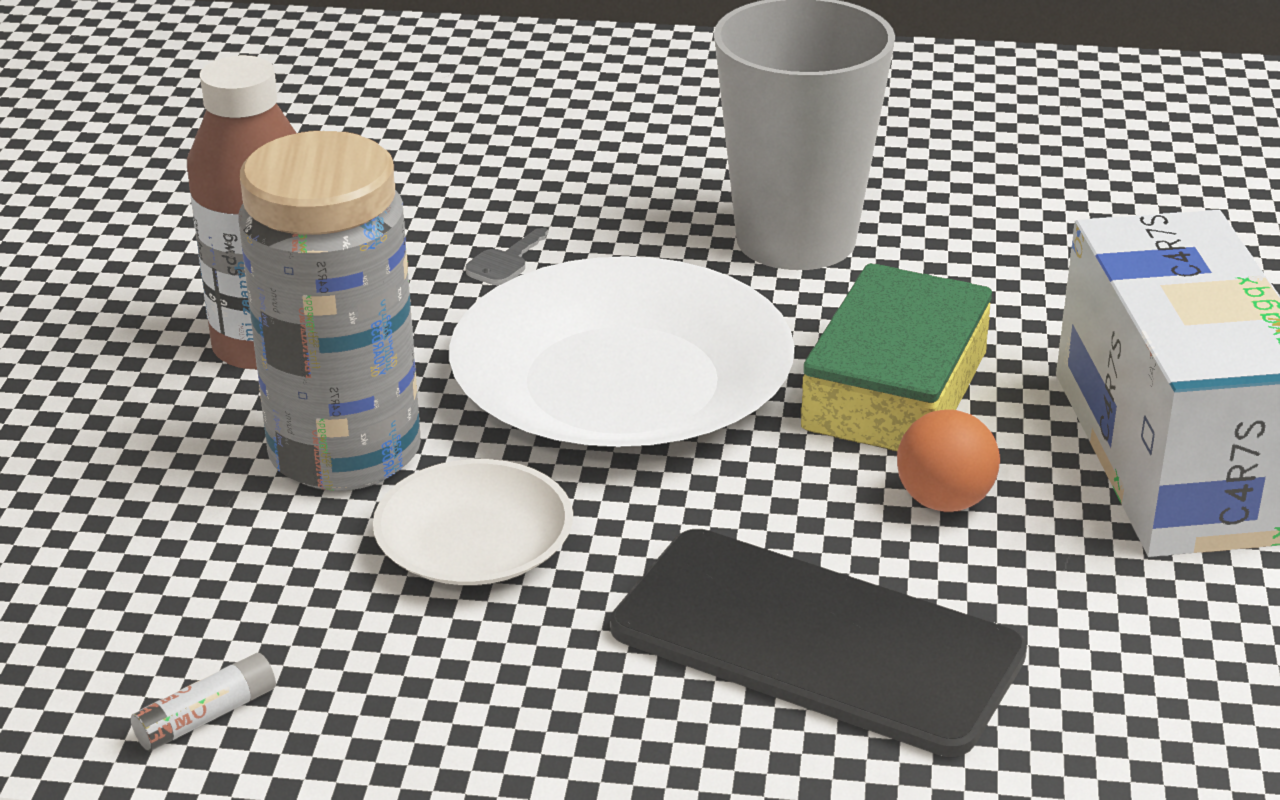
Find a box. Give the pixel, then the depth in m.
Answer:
(1177, 377), 0.807 m

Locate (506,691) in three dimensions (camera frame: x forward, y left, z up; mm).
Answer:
(784, 47, -103)

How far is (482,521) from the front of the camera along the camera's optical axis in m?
0.86

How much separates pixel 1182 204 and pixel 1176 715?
0.37 metres

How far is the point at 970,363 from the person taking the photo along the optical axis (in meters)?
0.93

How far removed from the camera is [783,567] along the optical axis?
82.7 cm

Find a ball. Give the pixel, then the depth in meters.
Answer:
[948,460], 0.843 meters

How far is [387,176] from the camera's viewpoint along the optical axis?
821 millimetres

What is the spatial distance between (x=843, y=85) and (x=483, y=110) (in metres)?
0.26

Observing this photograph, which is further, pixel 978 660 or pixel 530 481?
pixel 530 481

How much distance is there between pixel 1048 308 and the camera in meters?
0.99

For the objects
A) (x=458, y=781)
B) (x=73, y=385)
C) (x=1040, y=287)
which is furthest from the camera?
(x=1040, y=287)

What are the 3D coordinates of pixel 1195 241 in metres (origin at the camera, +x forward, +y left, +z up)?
(0.886, -0.223, 0.064)

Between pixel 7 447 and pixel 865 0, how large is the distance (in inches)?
23.39

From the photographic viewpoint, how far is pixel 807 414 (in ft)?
2.97

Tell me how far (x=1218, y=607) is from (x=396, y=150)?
0.49 meters

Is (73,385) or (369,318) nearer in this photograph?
(369,318)

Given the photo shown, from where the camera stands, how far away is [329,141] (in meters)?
0.84

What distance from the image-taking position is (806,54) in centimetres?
102.5
